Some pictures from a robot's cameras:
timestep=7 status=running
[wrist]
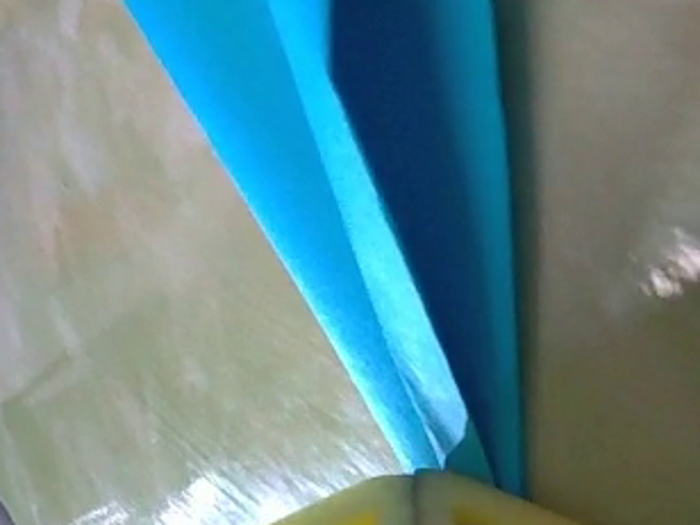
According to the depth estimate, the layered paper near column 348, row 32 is 8 centimeters from the camera.
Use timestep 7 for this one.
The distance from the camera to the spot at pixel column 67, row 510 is 24 centimeters.
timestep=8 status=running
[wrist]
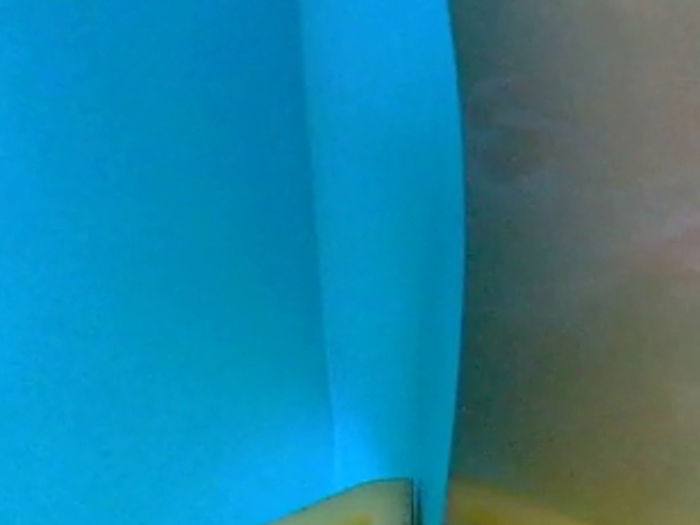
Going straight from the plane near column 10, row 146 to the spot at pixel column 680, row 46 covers 6 centimeters.
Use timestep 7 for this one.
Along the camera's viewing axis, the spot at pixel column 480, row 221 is 8 centimeters out.
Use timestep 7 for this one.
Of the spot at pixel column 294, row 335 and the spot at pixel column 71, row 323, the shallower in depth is the spot at pixel column 294, row 335.
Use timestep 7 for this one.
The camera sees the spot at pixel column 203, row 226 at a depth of 13 centimeters.
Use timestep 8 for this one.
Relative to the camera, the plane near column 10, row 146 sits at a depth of 9 centimeters.
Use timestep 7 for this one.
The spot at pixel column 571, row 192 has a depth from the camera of 7 centimeters.
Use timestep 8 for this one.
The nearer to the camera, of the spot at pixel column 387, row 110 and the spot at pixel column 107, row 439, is the spot at pixel column 387, row 110.
